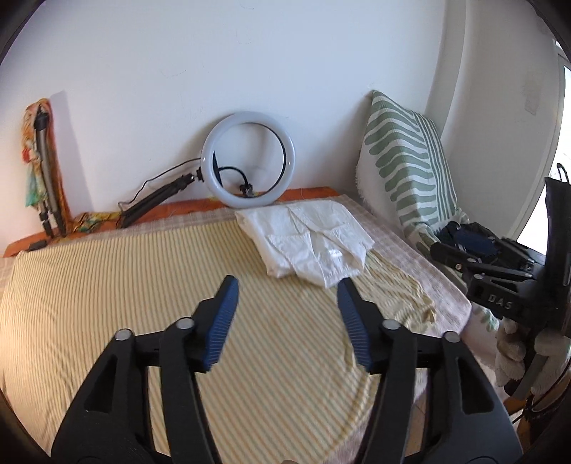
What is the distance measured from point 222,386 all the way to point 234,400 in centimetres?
2.3

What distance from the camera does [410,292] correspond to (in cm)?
40.6

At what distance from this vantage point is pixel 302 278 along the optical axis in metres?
0.38

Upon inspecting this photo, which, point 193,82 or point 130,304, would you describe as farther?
point 193,82

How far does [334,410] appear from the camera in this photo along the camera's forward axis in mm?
204

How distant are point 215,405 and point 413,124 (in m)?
1.04

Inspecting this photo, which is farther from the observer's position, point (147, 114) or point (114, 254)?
point (147, 114)

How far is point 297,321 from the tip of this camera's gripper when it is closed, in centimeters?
22.2

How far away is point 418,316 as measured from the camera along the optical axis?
353 mm

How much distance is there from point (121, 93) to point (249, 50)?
12.09 inches

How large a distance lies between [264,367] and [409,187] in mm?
649

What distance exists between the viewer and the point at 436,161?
0.80 m

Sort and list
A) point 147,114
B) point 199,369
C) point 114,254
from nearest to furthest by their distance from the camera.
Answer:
point 199,369
point 114,254
point 147,114

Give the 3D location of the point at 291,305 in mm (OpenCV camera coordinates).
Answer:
(9, 130, 346)

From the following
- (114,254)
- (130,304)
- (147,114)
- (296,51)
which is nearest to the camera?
(130,304)

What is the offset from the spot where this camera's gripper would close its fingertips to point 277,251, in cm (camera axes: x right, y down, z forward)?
(-1.5, 1.0, 26.6)

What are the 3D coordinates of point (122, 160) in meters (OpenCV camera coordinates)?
(-0.379, -0.153, 0.392)

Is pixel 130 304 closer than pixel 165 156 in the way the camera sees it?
Yes

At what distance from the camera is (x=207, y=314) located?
76 millimetres

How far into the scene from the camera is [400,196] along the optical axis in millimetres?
650

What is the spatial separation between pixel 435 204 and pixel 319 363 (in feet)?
2.70

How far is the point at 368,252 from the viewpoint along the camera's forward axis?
0.51 m

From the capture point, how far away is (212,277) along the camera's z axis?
1.169ft

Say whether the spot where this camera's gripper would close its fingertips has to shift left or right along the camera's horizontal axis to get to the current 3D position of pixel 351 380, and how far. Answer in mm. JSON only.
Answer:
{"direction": "right", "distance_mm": 93}

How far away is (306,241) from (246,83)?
0.40m

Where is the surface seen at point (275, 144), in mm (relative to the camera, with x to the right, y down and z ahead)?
(-28, -229, 583)

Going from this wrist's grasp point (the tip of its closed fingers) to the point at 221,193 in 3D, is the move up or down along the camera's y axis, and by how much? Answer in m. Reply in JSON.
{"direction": "up", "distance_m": 0.114}
